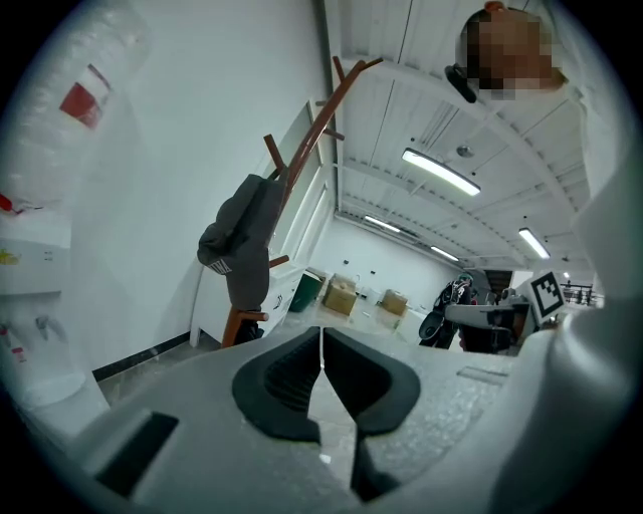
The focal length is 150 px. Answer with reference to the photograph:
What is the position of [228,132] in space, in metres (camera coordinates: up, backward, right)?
(0.660, -0.614, -0.502)

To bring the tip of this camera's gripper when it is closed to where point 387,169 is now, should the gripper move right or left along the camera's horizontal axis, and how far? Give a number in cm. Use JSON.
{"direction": "right", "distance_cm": 119.6}

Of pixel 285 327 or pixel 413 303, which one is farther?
pixel 413 303

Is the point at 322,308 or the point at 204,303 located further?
the point at 322,308

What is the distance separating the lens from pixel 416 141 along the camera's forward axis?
1568 mm

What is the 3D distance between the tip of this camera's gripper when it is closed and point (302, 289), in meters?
2.190

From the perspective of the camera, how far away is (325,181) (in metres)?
2.820

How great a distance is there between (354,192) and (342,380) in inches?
166.24

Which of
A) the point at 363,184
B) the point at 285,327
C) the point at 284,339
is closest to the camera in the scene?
the point at 284,339

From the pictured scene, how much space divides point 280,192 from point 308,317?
228.5 centimetres

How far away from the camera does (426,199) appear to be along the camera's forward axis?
8.064ft

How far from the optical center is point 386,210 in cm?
396.5

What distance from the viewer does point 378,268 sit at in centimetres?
440.7

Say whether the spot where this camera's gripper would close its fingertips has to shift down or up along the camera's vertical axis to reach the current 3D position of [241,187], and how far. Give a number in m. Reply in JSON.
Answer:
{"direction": "up", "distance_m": 0.170}

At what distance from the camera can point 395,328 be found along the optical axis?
3.203 metres

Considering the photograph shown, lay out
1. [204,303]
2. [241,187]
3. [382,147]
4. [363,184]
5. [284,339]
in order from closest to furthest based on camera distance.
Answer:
[284,339] < [241,187] < [204,303] < [382,147] < [363,184]

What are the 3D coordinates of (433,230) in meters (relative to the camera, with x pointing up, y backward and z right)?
(0.668, -3.753, 3.203)

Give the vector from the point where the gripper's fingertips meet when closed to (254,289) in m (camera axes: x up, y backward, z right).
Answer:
(-0.018, -0.171, -0.139)

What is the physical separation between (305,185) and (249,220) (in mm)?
2419

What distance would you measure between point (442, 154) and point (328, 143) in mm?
1709

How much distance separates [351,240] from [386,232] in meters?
1.087

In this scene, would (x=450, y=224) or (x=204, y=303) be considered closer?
(x=204, y=303)

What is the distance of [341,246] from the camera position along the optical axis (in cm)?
458.3

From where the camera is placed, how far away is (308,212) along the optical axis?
9.309 feet

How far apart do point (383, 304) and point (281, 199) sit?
4837mm

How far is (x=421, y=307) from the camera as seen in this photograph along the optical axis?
13.717 ft

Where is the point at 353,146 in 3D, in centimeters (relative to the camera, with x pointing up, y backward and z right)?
(182.2, -222.7, 53.5)
